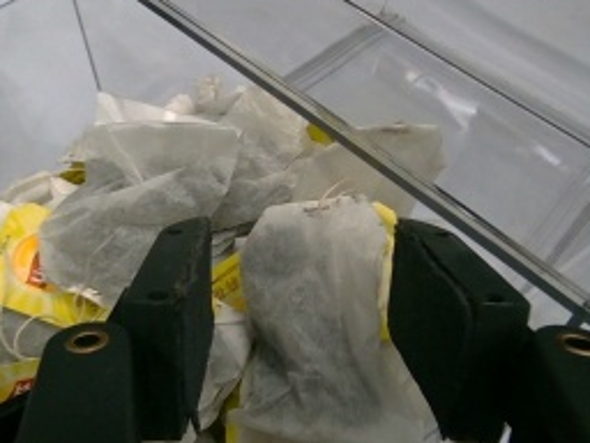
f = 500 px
Question: Give the pixel coordinates of the box.
Answer: 487,197

Question: How far off is the spot at 79,261 from whoever took this picture (centimetres)?
Answer: 11.8 cm

Question: At what distance from the camera does the spot at 102,65 appear (centimetres)?
Answer: 15.8 cm

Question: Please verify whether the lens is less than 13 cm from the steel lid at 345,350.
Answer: not in this picture

